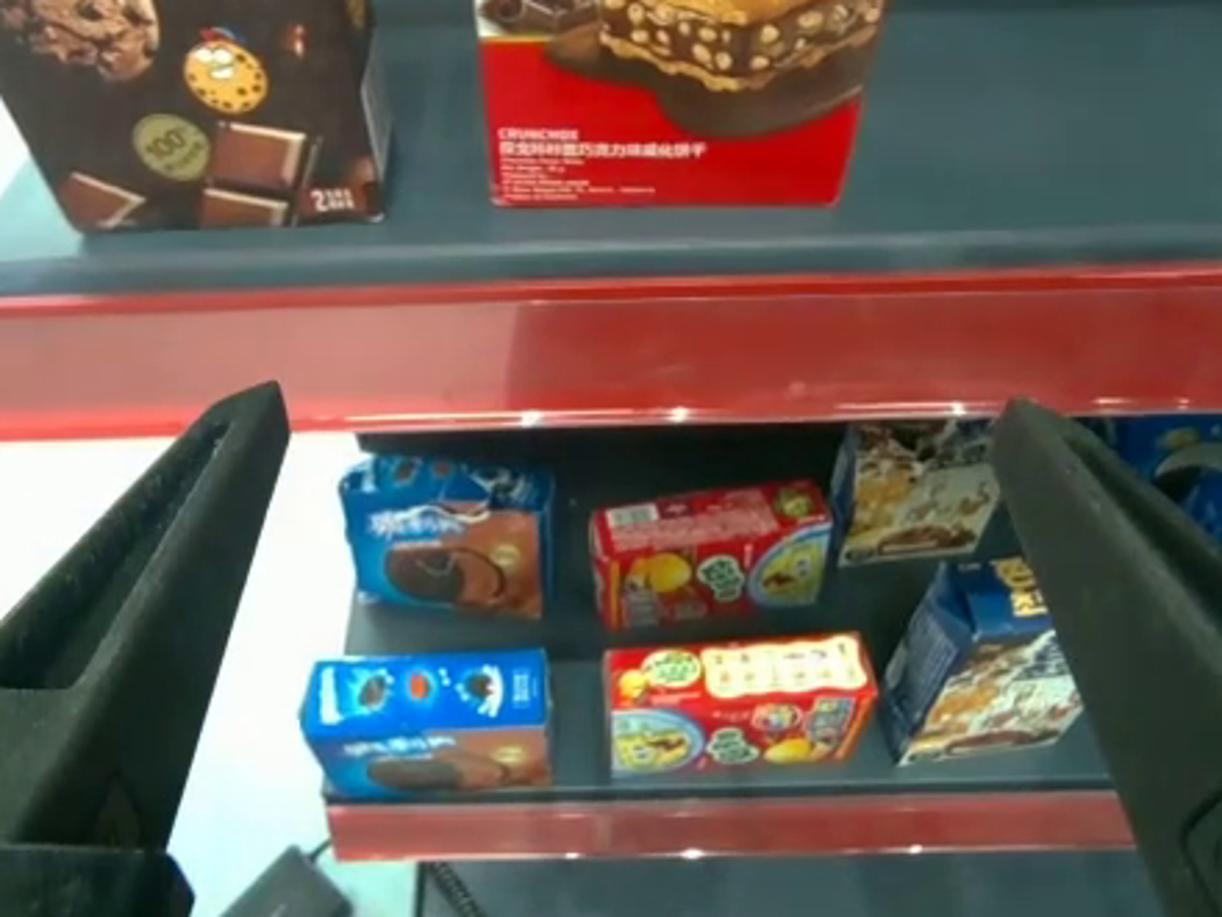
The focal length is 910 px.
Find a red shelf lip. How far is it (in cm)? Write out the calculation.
Location: (681, 340)
Endpoints: (696, 278), (700, 423)
Size in pixels = √((700 - 696)² + (423 - 278)²) = 145 px
Real size ≈ 3.7 cm
Depth = focal length · real size / size in pixels = 910 · 3.7 / 145 = 23.2 cm
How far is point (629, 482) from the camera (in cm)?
55.0
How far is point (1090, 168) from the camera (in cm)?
23.3
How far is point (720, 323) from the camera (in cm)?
21.7
